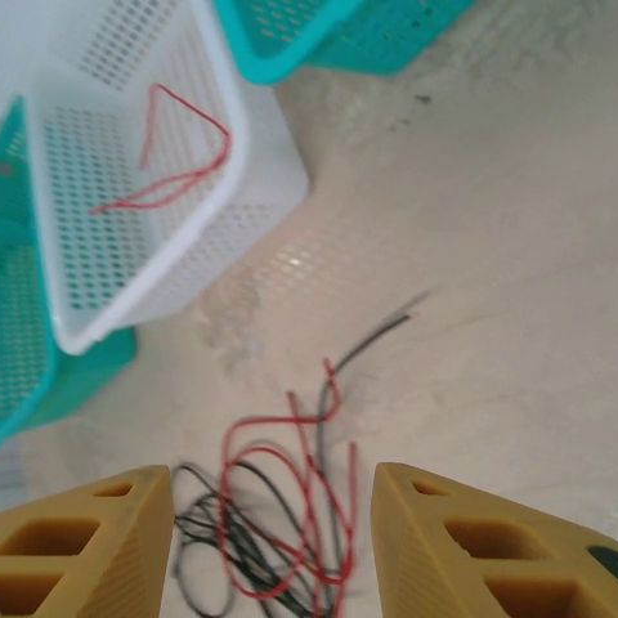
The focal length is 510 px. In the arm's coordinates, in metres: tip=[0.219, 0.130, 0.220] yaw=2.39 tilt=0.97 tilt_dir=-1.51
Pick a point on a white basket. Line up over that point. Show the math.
White basket: pixel (120, 267)
Spot straight below the gripper: (602, 419)
Gap right in the image ≈ -0.369 m
Gap up in the image ≈ 0.121 m
Image right, in the arm's axes = (cos(yaw), sin(yaw)) = (cos(2.39), sin(2.39)) = (-0.731, 0.683)
Image up, in the arm's axes = (-sin(yaw), cos(yaw)) = (-0.683, -0.731)
Move = gap right · image right + gap up · image up = -0.369 · (-0.731, 0.683) + 0.121 · (-0.683, -0.731) = (0.187, -0.340) m
New position = tip + move = (0.219, 0.130) + (0.187, -0.340) = (0.406, -0.210) m
Length of the move = √(0.187² + (-0.340)²) = 0.388 m
Lined up before the move (within 0.02 m)? 0.388 ≥ 0.02, so no
